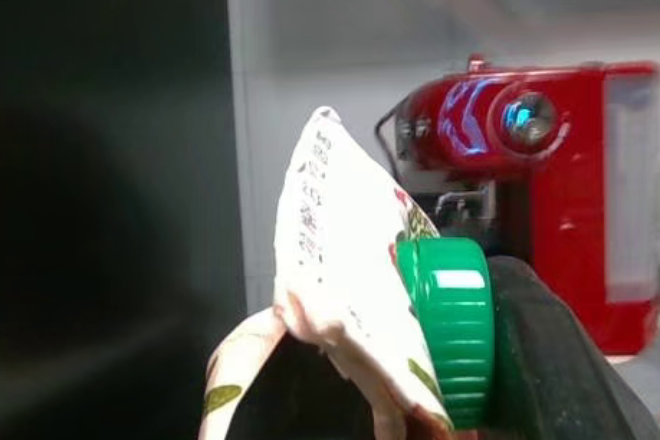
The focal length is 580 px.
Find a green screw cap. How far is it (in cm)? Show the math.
Position in the image: (446, 272)
Edges: (434, 238), (487, 399)
Size in pixels = √((487 - 434)² + (399 - 238)²) = 169 px
Real size ≈ 2.3 cm
Depth = focal length × real size / size in pixels = 580 × 2.3 / 169 = 7.9 cm
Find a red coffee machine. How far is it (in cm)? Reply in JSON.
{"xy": [532, 161], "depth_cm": 50.9}
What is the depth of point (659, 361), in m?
0.479
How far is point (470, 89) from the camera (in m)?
0.500
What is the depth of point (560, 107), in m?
0.502
